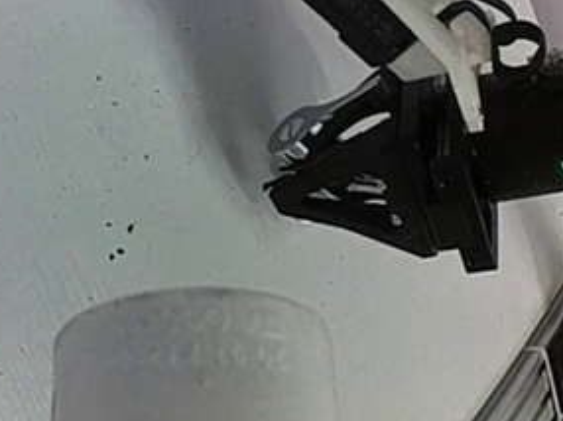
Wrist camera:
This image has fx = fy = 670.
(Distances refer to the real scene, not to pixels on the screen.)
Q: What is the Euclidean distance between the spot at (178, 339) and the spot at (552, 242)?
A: About 62.5 cm
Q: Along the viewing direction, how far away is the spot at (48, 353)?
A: About 24.1 cm
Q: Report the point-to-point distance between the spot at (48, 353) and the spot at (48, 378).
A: About 1.0 cm
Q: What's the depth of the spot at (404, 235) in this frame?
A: About 29.3 cm
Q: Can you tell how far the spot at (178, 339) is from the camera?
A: About 7.8 cm
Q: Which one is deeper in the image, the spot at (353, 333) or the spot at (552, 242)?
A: The spot at (552, 242)
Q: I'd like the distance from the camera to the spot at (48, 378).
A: About 23.9 cm
